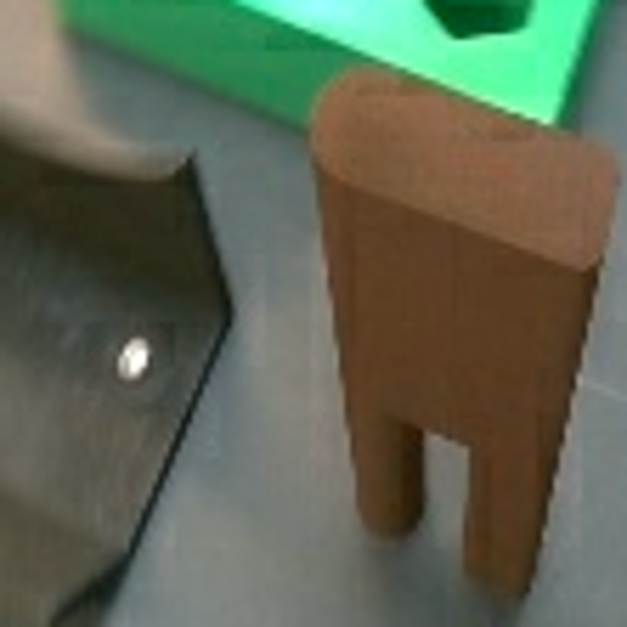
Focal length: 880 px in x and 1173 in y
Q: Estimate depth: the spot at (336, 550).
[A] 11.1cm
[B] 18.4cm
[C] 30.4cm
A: [C]
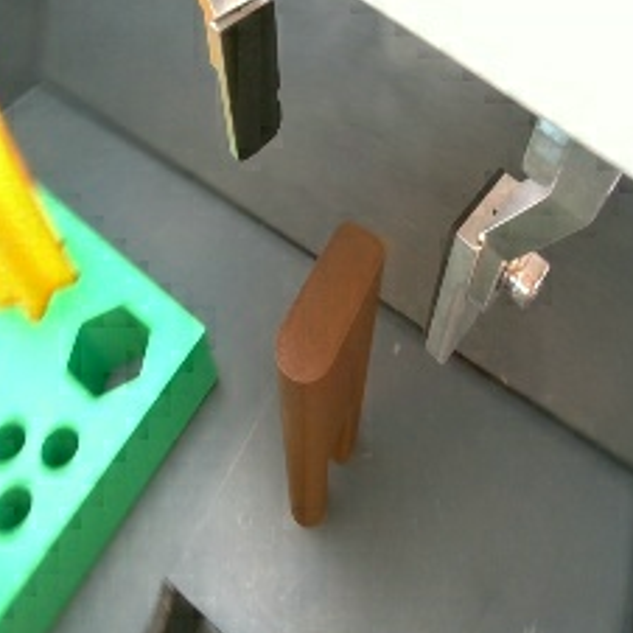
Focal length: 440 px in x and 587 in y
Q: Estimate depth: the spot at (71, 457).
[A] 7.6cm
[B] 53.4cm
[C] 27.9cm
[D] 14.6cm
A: [C]
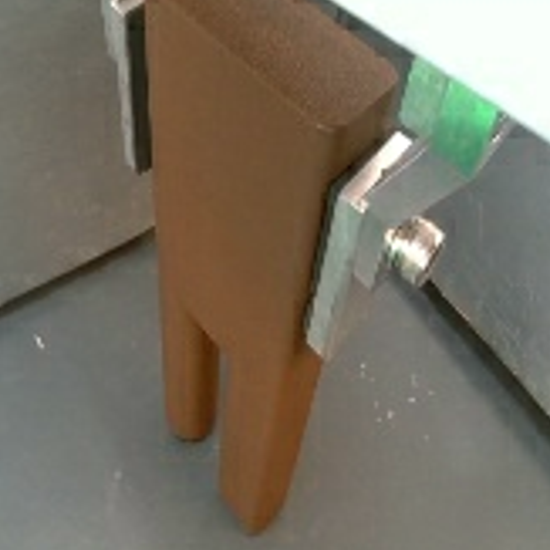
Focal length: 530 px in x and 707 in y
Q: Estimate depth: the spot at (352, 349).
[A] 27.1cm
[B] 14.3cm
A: [A]
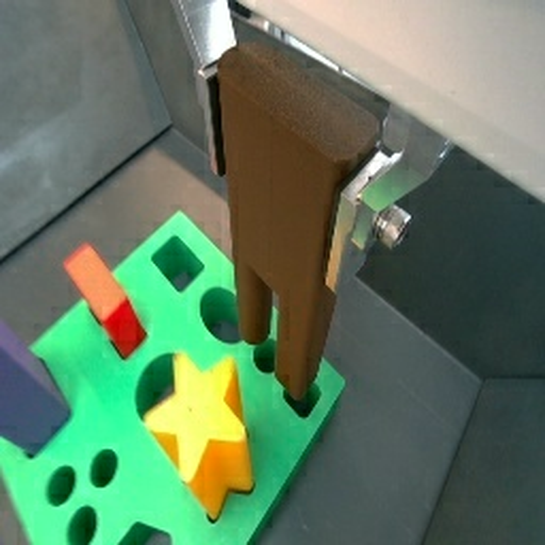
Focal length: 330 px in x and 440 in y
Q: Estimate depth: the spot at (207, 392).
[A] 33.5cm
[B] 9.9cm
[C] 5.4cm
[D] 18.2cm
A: [D]
